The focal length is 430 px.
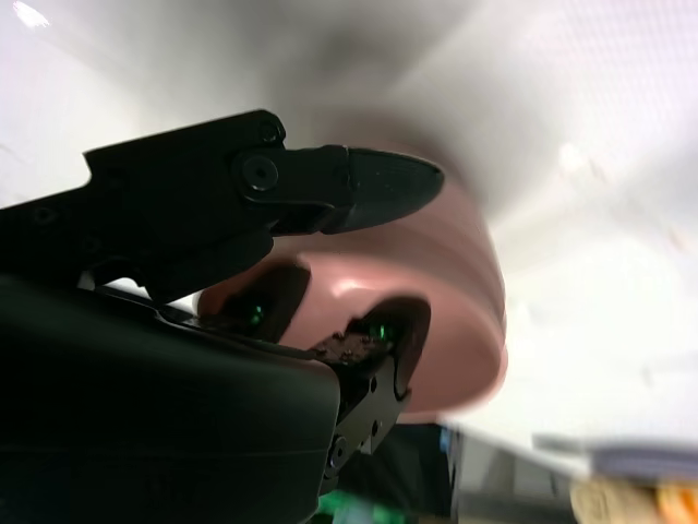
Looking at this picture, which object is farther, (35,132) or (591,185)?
(35,132)

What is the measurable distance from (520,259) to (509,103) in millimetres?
107

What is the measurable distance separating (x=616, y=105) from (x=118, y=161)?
0.523 feet

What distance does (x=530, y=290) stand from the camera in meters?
0.269

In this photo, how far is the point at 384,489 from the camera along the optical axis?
0.873 metres

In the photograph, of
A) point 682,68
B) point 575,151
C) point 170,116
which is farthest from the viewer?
point 170,116

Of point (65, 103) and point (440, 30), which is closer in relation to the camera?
point (440, 30)

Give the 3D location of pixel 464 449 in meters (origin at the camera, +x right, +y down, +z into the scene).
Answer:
(0.247, 0.404, 0.940)

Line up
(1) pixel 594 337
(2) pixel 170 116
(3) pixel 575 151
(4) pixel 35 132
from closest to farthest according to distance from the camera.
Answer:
1. (3) pixel 575 151
2. (2) pixel 170 116
3. (4) pixel 35 132
4. (1) pixel 594 337

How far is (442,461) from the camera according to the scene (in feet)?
3.005

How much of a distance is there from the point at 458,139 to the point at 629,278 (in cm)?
13.7

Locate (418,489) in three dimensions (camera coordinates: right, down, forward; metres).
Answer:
(0.138, 0.467, 0.889)

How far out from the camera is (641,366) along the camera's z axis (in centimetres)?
32.2

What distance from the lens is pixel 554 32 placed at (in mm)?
134

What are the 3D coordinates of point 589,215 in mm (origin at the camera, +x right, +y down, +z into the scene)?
(111, -23, 200)

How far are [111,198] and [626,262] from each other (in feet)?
0.787

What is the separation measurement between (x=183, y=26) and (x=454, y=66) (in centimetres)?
10.2

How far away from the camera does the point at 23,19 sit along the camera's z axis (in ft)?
0.567

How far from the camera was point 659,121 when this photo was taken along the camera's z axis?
15.2 cm

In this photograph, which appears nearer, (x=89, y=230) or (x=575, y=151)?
(x=89, y=230)

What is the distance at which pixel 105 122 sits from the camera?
217 mm

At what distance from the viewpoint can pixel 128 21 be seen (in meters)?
0.163

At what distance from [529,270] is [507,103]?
12.0 cm
